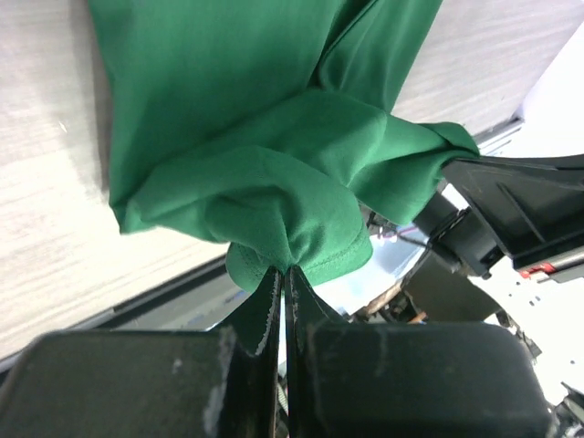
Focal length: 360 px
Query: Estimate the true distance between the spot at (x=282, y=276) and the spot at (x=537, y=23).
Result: Best guess: 45.3cm.
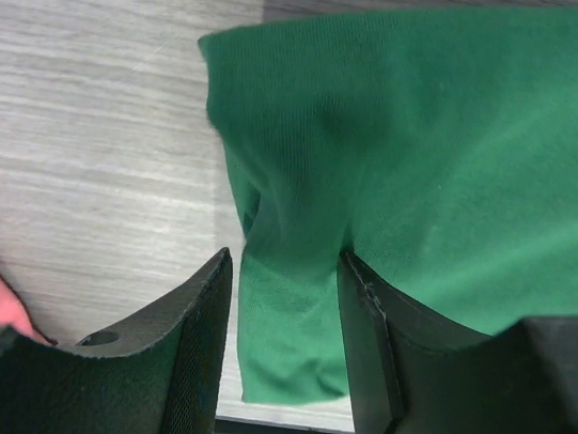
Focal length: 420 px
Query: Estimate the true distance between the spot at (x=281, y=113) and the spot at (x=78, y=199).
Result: Best guess: 10.4cm.
